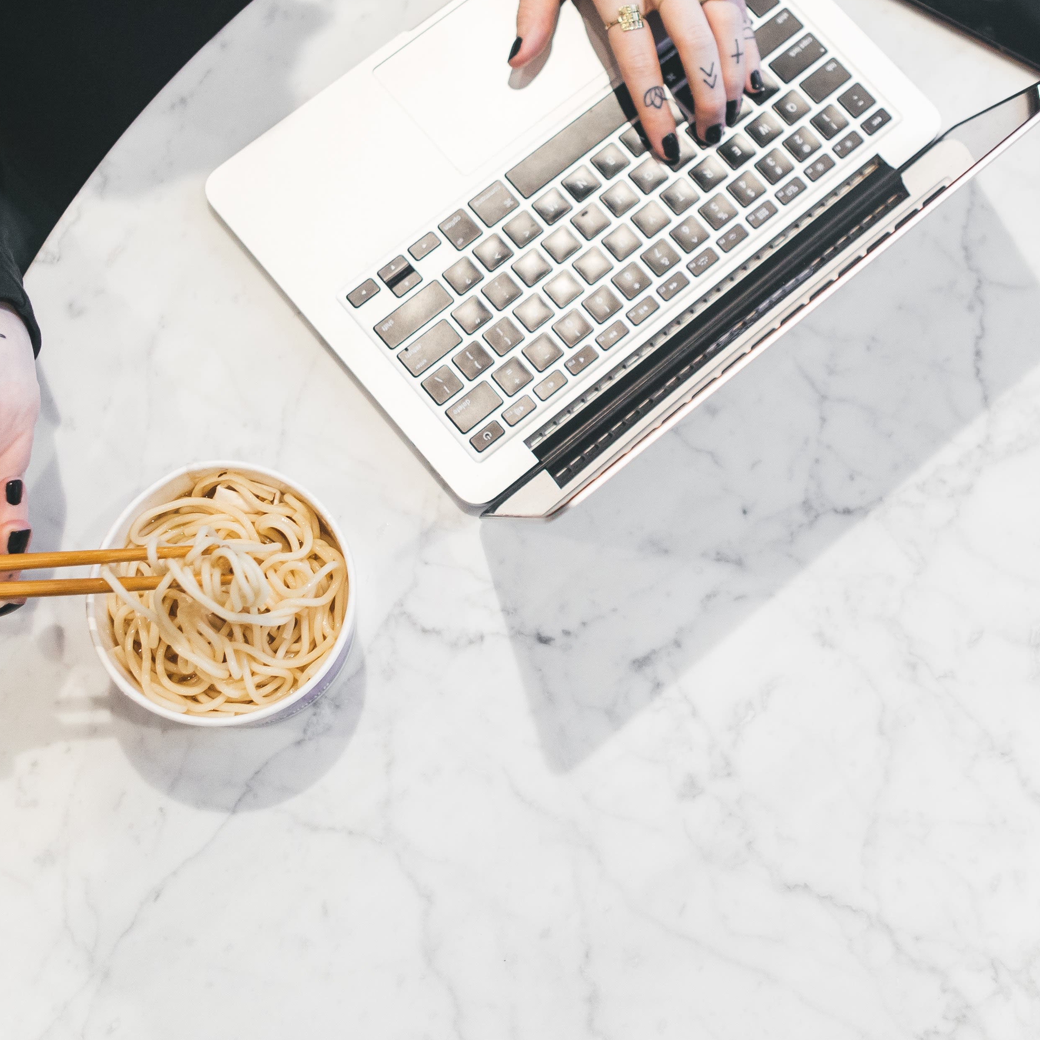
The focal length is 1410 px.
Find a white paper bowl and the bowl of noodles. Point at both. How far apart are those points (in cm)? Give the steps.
White paper bowl: pixel (244, 718), depth ≈ 60.4 cm
Bowl of noodles: pixel (224, 599), depth ≈ 63.2 cm
Difference in the image plane ≈ 4.8 cm
Depth difference = 63.2 - 60.4 = 2.8 cm
Total distance = √(difference in the image plane² + depth difference²) = √(4.8² + 2.8²) = 5.6 cm
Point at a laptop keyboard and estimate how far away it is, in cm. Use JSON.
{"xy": [607, 237], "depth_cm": 68.5}
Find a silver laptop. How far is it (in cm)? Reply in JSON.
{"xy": [587, 227], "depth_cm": 68.7}
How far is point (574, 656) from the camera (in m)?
0.682
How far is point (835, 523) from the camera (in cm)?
69.3
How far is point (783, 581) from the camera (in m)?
0.687
